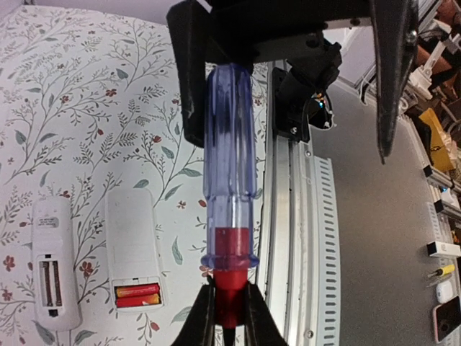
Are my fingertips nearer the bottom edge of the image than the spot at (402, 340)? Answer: No.
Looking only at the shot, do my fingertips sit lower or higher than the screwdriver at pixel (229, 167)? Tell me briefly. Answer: In the shot, the fingertips appear lower than the screwdriver at pixel (229, 167).
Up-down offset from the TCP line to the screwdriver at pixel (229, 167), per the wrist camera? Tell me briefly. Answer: Target offset 4.6 centimeters up.
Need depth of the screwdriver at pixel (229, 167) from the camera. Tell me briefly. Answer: 9.7 centimeters from the camera.
